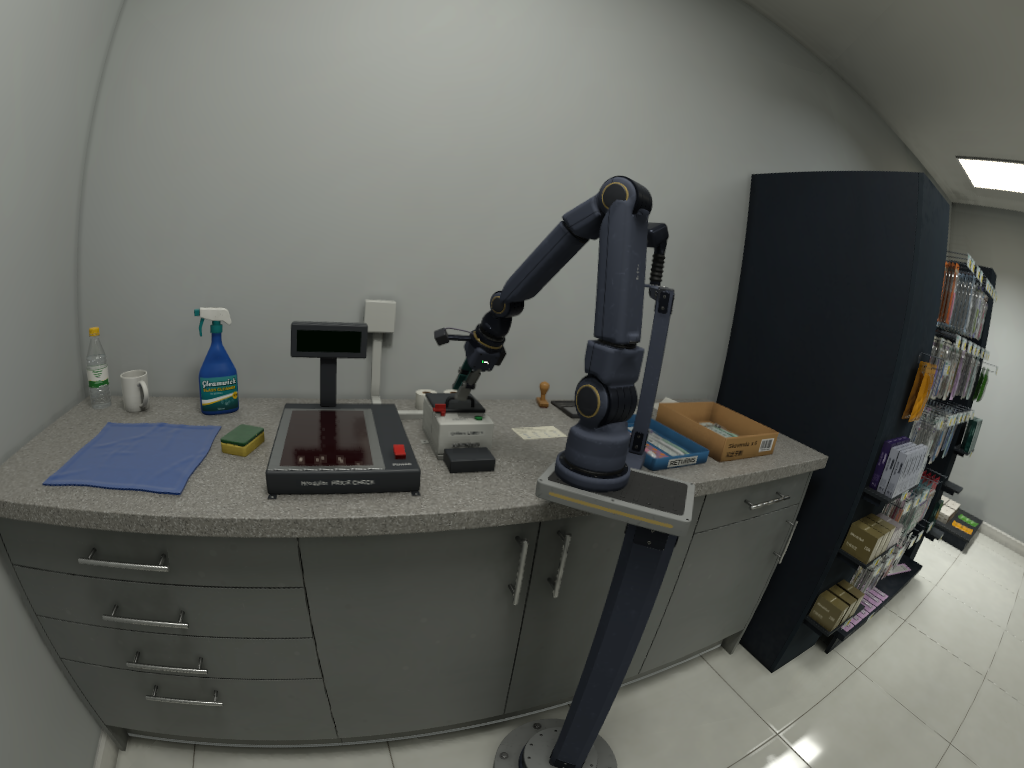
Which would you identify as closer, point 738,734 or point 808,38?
point 738,734

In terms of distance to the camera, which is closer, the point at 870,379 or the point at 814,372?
the point at 870,379

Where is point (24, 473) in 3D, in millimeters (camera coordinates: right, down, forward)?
(-969, 178, 521)

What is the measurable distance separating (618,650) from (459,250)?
1078 mm

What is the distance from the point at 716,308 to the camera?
65.21 inches

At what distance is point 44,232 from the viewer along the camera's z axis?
64.9cm

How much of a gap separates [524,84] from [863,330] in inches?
51.30

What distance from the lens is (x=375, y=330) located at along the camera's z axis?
1.194 metres

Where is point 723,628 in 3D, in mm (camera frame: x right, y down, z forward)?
(759, 877, 1357)

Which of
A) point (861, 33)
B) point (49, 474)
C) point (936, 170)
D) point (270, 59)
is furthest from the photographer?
point (936, 170)

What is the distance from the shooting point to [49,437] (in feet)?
2.196

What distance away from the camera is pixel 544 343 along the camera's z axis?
1.429 meters

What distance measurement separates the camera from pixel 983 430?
2350 mm

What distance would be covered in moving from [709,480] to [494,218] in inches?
35.88

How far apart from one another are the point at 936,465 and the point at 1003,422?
1.664 m

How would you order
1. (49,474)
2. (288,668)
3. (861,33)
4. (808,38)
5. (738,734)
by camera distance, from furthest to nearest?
1. (808,38)
2. (861,33)
3. (738,734)
4. (288,668)
5. (49,474)

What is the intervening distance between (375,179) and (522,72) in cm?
55.2

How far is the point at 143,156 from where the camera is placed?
837mm

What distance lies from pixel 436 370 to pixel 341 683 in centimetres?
88.9

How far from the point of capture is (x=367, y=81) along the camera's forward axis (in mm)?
1011

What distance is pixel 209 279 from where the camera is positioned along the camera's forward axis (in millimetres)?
1016

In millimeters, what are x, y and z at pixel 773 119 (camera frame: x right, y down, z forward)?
(1130, -1143, 1519)
